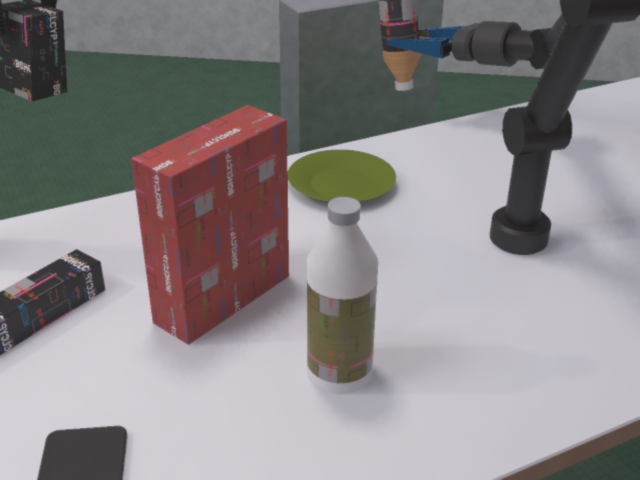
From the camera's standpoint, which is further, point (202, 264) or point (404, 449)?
point (202, 264)

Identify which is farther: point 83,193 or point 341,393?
point 83,193

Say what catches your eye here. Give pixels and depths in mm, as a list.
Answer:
- plate [341,175]: 1222 mm

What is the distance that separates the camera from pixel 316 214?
1139 mm

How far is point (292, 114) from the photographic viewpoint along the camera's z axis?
8.058 ft

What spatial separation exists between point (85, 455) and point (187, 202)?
0.256 meters

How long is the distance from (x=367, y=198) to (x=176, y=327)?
353mm

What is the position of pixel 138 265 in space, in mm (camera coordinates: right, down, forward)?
(-225, 32, 1036)

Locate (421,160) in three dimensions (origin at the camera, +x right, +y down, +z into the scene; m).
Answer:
(0.154, -0.121, 1.272)

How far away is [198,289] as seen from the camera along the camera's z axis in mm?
889

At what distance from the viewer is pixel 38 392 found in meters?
0.849

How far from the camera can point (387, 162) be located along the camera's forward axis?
1.227 m

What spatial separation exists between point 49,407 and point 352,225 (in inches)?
13.95

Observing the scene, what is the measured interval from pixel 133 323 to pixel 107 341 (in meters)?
0.039

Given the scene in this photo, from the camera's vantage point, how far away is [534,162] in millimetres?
1002

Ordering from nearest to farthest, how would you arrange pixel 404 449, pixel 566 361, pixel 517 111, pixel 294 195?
pixel 404 449 → pixel 566 361 → pixel 517 111 → pixel 294 195

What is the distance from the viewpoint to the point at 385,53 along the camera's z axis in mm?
1393

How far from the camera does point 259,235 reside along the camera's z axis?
3.084 feet
